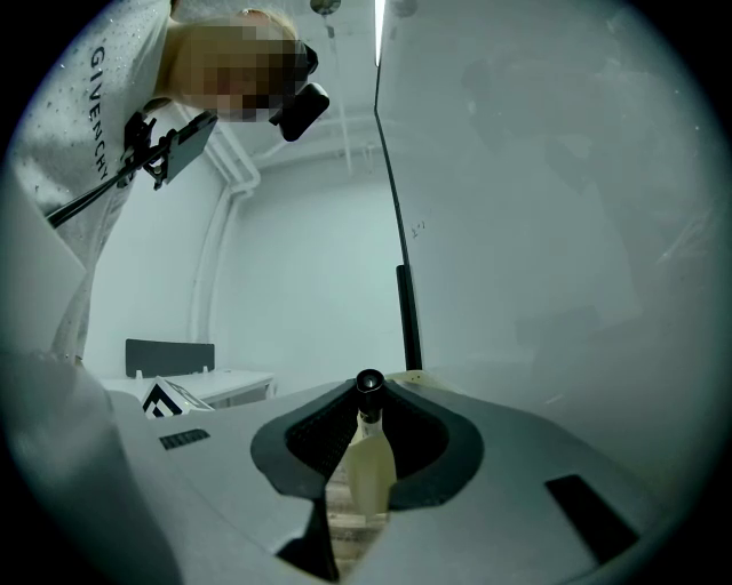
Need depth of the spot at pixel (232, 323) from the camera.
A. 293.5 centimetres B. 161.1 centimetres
B. 161.1 centimetres
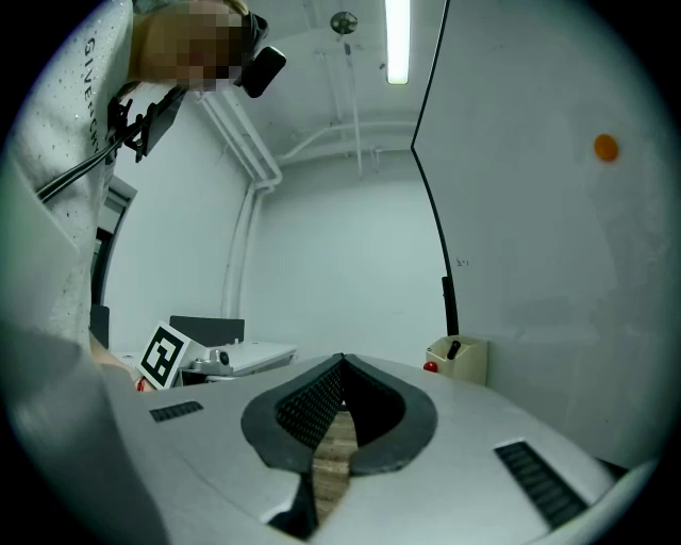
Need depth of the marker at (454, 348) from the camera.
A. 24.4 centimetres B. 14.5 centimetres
A. 24.4 centimetres
